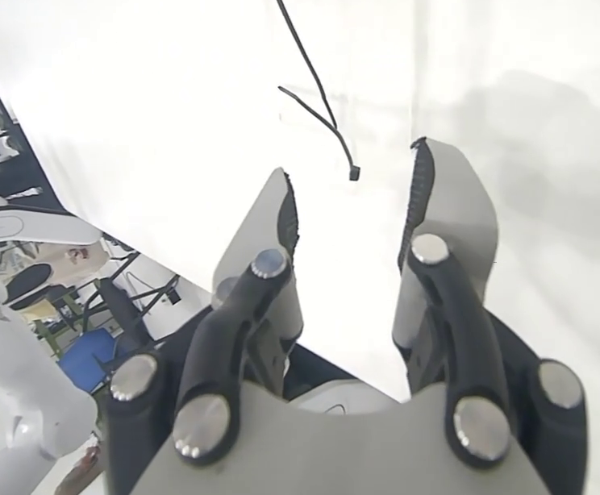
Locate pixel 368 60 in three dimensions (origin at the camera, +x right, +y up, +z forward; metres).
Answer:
(0.030, 0.084, 0.146)

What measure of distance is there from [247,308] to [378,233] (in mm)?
133

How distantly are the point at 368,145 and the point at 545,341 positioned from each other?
123 mm

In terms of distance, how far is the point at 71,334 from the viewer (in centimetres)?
320.4

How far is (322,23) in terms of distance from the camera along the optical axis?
0.505 ft

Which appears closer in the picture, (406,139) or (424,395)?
(424,395)

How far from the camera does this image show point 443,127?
13.7 cm

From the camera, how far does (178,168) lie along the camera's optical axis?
36.5 centimetres

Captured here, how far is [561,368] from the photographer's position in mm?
68

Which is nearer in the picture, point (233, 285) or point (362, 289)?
point (233, 285)

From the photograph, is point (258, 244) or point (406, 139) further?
point (406, 139)

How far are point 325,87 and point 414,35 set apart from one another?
59mm

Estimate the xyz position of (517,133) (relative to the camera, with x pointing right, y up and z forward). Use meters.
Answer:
(0.080, 0.041, 0.115)

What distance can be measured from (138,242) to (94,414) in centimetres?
48.9

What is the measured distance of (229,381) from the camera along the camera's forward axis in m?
0.07

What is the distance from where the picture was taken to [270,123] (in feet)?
0.74

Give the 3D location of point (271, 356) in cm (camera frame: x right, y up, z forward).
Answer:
(-0.5, -2.2, 8.8)

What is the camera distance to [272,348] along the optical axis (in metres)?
0.09

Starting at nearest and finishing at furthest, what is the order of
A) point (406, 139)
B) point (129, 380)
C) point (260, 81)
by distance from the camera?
point (129, 380) → point (406, 139) → point (260, 81)

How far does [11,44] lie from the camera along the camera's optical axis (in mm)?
509

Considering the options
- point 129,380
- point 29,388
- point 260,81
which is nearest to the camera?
point 129,380

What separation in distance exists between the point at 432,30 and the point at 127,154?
0.41m
